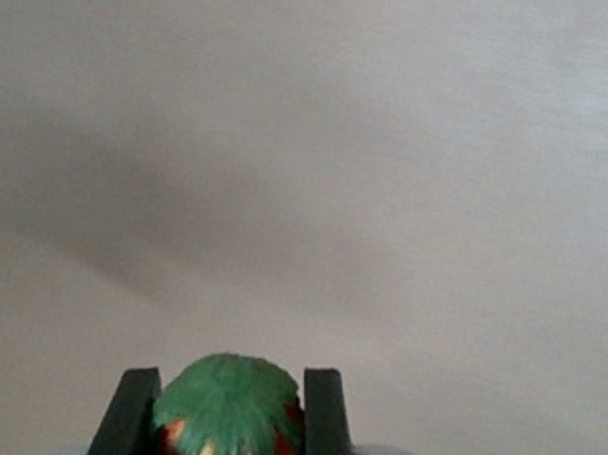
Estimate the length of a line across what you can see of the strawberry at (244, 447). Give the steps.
True size ~ 2.5 cm
Opposite edges: (158, 450), (303, 445)
Size in pixels = sqrt((303 - 158)**2 + (450 - 445)**2) = 145 px
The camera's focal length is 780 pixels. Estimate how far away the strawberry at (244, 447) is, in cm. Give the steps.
Distance = focal length * true size / size in pixels = 780 * 2.5 / 145 = 13.4 cm
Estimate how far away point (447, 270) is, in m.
0.241
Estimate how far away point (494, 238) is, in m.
0.238
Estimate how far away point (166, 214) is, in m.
0.246
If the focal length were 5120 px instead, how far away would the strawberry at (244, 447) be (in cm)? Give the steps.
Distance = focal length * true size / size in pixels = 5120 * 2.5 / 145 = 88.3 cm
